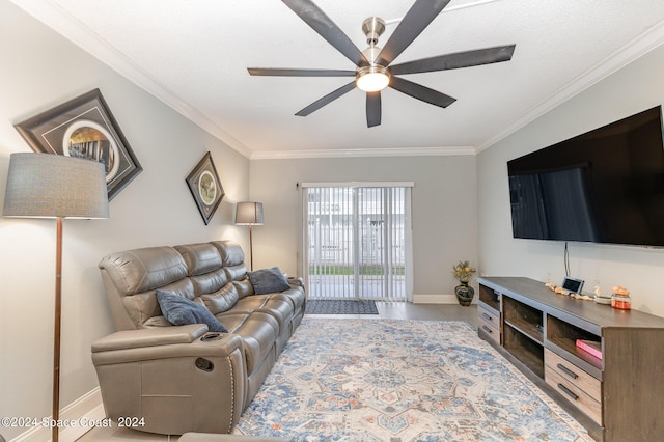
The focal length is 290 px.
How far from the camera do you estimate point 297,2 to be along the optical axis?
1.23 m

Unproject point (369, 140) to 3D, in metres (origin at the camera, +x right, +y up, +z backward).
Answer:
(0.58, 1.23, -4.46)

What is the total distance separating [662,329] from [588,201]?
1.01 meters

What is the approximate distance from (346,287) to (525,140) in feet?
11.3

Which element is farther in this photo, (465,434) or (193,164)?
(193,164)

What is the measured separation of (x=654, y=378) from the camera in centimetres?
171

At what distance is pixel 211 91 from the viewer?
9.27 feet

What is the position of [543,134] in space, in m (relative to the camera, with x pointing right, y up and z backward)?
(2.34, 0.96, -3.23)

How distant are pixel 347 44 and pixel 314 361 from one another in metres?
2.61

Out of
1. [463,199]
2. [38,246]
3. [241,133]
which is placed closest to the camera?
[38,246]

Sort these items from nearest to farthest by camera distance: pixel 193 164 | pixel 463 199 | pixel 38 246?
1. pixel 38 246
2. pixel 193 164
3. pixel 463 199

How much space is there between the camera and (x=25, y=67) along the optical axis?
1.64 meters

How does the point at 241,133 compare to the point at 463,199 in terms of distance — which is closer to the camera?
the point at 241,133

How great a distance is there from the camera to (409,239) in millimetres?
5031

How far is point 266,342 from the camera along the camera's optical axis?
2289mm

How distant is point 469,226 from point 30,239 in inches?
204

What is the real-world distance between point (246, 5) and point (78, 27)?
1.14 metres

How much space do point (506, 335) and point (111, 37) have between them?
163 inches

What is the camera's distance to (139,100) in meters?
2.52

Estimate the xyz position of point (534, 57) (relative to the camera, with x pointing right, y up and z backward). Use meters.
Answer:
(1.59, 1.28, -2.29)

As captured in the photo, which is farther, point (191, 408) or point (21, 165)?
point (191, 408)

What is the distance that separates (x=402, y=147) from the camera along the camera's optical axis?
4.89 m

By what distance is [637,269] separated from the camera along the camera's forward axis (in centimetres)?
215
